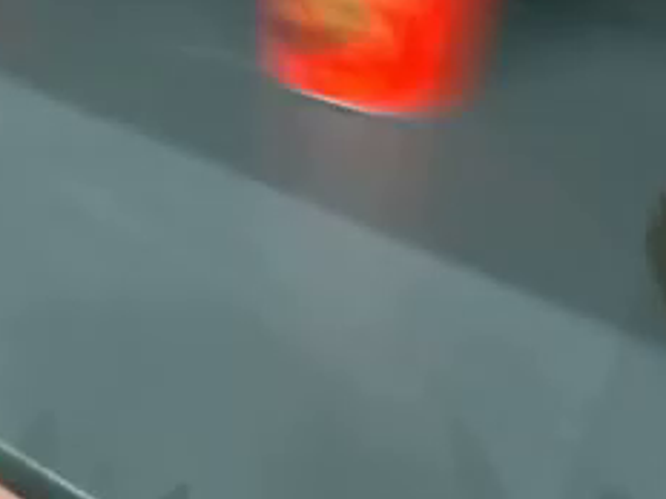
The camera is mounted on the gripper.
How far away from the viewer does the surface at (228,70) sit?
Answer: The camera is 0.385m from the surface at (228,70).
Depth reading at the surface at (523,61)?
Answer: Depth: 0.409m.
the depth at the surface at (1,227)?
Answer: I'd estimate 0.313m.
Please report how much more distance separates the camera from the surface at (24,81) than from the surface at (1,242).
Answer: Around 0.062m deeper.
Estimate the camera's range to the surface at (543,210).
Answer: About 0.344m.
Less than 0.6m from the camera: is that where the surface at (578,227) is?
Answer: yes
